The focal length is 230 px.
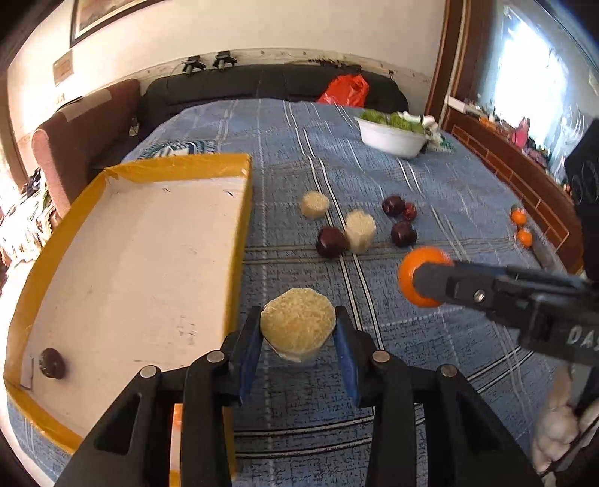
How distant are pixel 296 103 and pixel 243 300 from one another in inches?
24.81

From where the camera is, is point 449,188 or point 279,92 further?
point 279,92

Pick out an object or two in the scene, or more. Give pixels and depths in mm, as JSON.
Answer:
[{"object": "orange", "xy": [408, 275], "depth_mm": 119}, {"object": "dark plum", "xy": [331, 241], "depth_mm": 204}, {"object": "tray", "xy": [239, 232], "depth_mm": 176}]

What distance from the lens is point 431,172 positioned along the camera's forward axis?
0.363 metres

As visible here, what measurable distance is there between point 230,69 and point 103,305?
63.04 inches

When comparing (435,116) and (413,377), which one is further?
(435,116)

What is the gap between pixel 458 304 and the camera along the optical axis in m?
0.089

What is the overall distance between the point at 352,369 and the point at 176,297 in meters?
0.153

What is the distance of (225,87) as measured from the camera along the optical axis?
3.709 feet

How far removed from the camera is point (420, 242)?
0.241 m

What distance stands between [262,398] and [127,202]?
286mm

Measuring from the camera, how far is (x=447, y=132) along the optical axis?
45.80 inches

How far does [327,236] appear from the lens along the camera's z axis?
0.206 metres

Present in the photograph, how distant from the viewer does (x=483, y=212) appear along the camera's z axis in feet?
0.956

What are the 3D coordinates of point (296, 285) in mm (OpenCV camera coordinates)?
(-2, 28, 192)

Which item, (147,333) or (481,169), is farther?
(481,169)

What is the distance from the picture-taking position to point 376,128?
13.08 inches

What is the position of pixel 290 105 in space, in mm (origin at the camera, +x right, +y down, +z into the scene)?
(-24, -424, 570)
